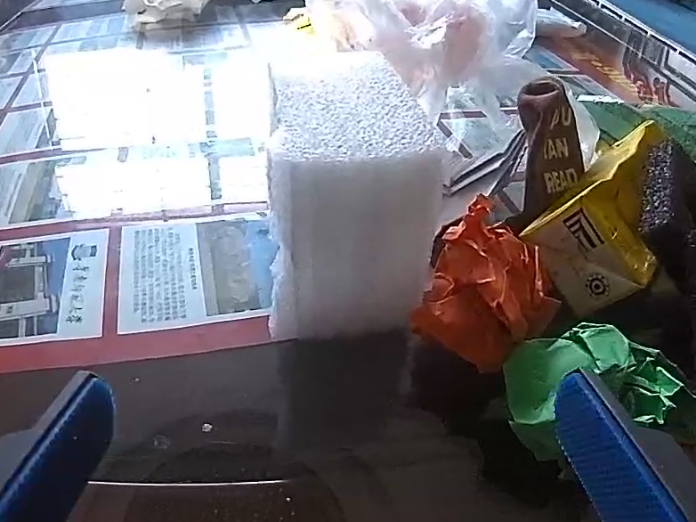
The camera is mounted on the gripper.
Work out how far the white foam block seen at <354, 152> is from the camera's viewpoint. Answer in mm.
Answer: About 161 mm from the camera.
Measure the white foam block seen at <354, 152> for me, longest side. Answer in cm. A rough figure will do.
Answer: That's around 11 cm.
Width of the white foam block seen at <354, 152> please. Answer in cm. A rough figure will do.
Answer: That'd be about 5 cm.
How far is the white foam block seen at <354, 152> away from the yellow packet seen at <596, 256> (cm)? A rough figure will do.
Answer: Best guess: 11 cm.
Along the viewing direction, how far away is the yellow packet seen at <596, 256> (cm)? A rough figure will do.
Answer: It's 20 cm away.
